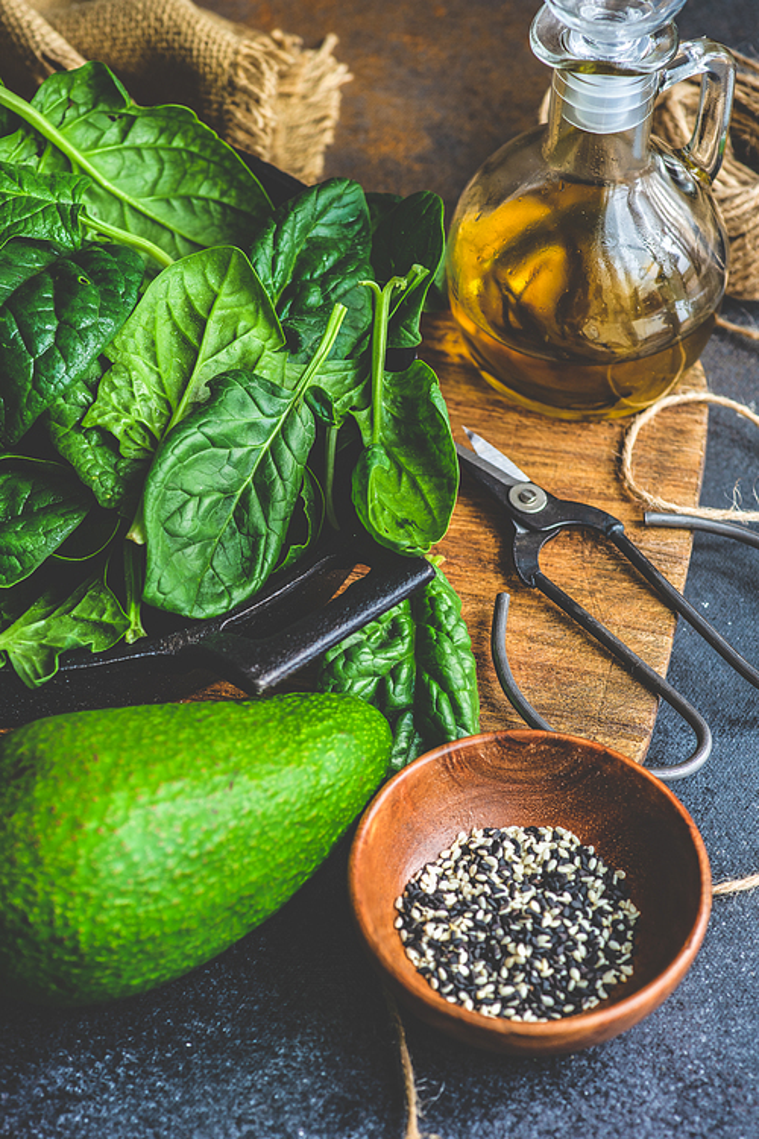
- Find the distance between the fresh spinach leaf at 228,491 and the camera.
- 0.424 m.
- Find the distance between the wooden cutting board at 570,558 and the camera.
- 0.487 m.
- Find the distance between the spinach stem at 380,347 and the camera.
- 0.453 m.
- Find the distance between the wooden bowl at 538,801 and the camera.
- 0.431 m.
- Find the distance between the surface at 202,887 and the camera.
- 0.374 m.
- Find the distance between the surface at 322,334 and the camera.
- 0.452 m.
